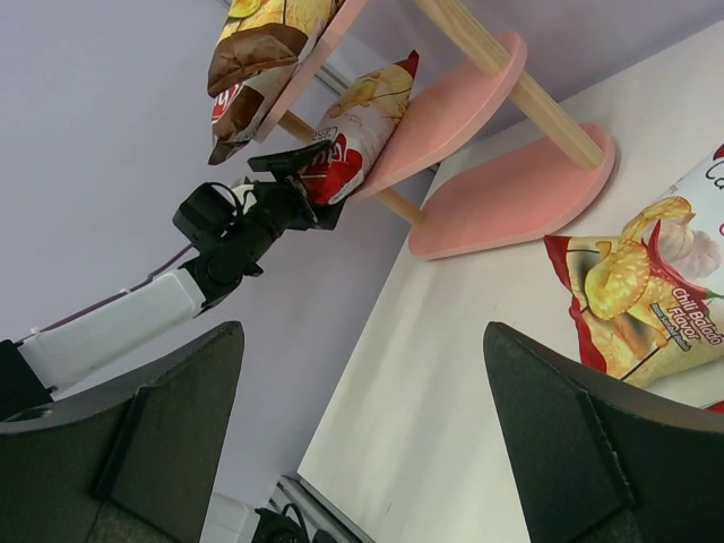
**The wooden post at pixel column 464, row 28: still ahead of the fingertips after they advance 20 centimeters in the direction they face?
Options: No | Yes**
Yes

**fingertips to the brown chips bag at pixel column 267, row 33 under 20 centimeters?
Options: Yes | No**
No

**Which direction and how far sideways to align the fingertips with the wooden post at pixel column 464, row 28?
Options: left 10 centimeters | right 10 centimeters**
right 10 centimeters

